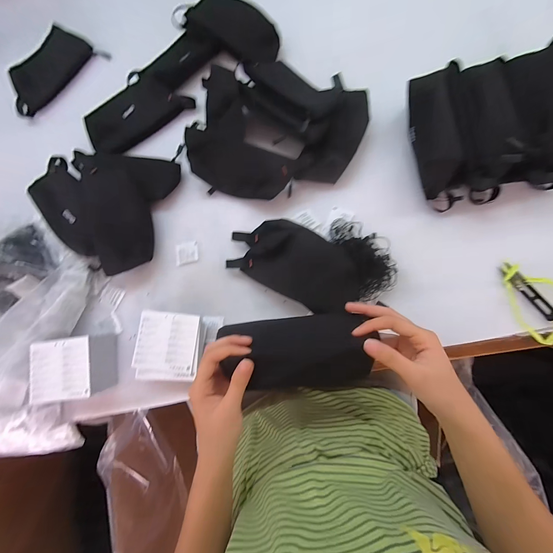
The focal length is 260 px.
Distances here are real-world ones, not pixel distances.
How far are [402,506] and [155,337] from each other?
0.38 meters

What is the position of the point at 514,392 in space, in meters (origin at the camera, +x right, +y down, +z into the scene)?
(0.685, 0.335, 0.759)

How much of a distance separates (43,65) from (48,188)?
0.981ft

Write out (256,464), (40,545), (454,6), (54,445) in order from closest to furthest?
(256,464) → (54,445) → (454,6) → (40,545)

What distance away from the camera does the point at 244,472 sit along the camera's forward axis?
0.36 m

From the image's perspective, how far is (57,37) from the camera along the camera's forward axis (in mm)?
561

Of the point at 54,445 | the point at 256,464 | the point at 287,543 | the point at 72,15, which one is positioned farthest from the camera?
the point at 72,15

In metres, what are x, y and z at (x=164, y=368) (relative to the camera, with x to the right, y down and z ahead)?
(-0.176, 0.144, 0.412)

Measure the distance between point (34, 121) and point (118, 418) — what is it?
0.68 metres

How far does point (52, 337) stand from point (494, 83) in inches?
31.54

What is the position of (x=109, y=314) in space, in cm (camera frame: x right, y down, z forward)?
(-30.1, 6.8, 47.6)

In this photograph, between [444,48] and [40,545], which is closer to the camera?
[444,48]

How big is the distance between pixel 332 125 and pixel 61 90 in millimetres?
603

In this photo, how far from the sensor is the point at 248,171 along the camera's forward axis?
1.538 feet

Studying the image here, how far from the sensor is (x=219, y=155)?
1.539 feet

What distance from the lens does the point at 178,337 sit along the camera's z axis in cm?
42.1

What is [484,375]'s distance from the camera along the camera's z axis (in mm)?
785

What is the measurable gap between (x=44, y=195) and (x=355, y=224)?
1.798 feet

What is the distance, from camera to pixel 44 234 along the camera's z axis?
493mm

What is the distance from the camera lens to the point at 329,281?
414 mm

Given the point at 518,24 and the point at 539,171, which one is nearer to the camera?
the point at 539,171

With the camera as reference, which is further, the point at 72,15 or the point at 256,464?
the point at 72,15

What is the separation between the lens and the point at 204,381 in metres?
0.28
